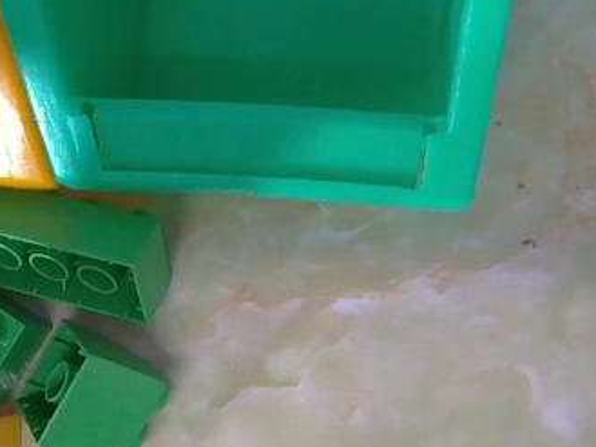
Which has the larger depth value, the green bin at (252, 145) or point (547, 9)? point (547, 9)
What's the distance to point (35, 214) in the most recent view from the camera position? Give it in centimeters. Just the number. 21.7
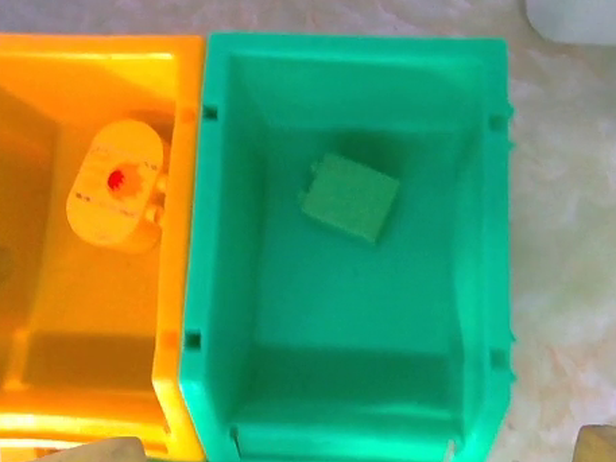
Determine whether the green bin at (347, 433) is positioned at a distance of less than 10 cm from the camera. No
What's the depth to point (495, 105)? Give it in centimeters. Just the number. 19.9
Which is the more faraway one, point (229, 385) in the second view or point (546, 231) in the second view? point (546, 231) in the second view
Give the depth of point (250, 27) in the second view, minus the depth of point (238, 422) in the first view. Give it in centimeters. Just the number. 7.2
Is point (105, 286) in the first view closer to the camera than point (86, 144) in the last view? Yes
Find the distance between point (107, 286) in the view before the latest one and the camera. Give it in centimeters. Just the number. 22.3
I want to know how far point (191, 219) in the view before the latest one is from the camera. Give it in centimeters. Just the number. 24.4
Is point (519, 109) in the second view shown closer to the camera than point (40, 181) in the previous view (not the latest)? No
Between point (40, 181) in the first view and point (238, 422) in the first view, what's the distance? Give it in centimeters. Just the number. 9.7
